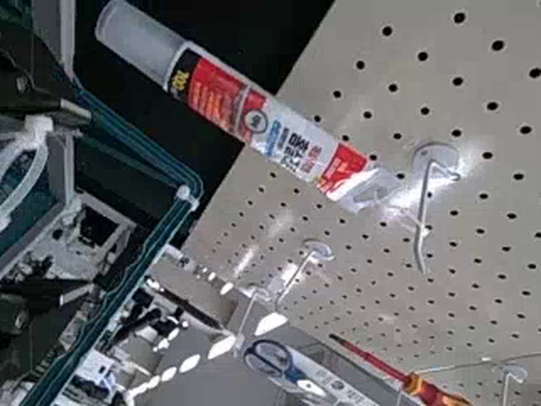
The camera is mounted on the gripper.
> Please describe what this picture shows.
The picture shows a tilted view of a pale pegboard with hooks, a red-and-white labelled tube or package near the top, a screwdriver with a red shaft and other items below, and dark equipment with cables on the left.
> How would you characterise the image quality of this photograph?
The image is somewhat soft and grainy, with bright glare in places and deep shadows in others.
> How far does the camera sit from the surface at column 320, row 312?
54.0 cm
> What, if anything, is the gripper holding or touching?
Nothing that can be clearly seen
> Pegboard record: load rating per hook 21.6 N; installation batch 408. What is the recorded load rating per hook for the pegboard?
The recorded load rating per hook is 21.6 N.
